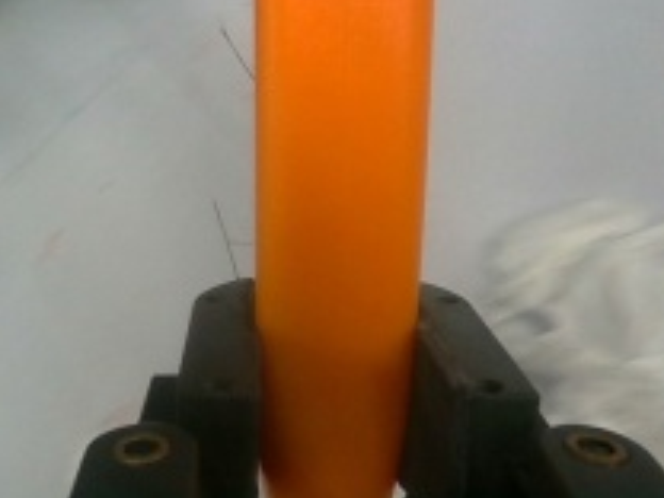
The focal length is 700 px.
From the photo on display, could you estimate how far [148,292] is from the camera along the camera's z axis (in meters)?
0.24

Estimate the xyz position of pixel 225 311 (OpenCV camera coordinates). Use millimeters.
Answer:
(-16, 9, 100)

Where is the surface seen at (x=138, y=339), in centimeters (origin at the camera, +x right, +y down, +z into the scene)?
(-6.8, 3.2, 23.7)

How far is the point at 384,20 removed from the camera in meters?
0.08

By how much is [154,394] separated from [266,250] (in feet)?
0.08

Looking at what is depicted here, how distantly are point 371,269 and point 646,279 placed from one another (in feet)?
0.49

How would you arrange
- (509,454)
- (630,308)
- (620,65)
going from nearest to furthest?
(509,454), (630,308), (620,65)

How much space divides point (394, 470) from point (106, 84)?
8.94 inches

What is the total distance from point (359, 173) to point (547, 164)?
15.5cm

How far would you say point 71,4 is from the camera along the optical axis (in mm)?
292

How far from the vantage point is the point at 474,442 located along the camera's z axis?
3.00 inches

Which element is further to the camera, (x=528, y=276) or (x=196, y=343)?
(x=528, y=276)

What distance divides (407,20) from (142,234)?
184mm

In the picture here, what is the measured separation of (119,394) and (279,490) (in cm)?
15.6

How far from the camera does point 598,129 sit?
0.744 ft

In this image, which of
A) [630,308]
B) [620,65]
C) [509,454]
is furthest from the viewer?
[620,65]

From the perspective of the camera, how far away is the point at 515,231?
0.22 meters

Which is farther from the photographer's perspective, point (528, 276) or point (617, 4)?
point (617, 4)

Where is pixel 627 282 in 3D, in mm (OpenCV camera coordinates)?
(85, 10, 210)

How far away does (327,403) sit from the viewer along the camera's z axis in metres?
0.09

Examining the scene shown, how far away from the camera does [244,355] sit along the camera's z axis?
8.5 cm

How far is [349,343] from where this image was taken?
3.49 inches

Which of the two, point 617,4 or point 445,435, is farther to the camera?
point 617,4
